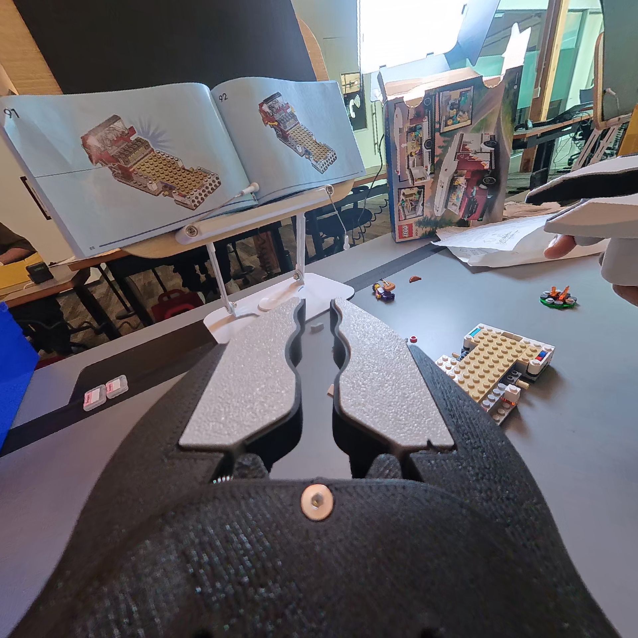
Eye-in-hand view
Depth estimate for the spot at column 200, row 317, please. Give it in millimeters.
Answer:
Approx. 476 mm
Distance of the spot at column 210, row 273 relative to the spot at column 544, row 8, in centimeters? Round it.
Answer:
Approx. 669 cm
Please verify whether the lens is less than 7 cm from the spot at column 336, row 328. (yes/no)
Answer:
No
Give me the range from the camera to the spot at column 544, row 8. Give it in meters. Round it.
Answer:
Approx. 4.25 m
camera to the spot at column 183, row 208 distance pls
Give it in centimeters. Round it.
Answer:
Approx. 28 cm
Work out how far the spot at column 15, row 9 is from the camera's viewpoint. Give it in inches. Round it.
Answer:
Approx. 9 in
